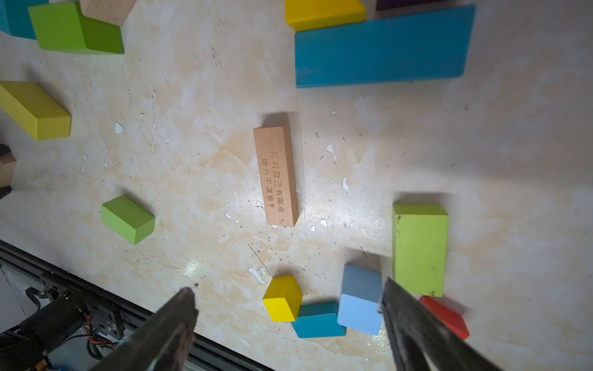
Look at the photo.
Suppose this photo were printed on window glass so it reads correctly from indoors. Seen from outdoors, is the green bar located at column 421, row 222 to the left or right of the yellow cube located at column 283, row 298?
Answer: left
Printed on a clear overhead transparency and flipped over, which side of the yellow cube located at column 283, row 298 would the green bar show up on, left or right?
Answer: left
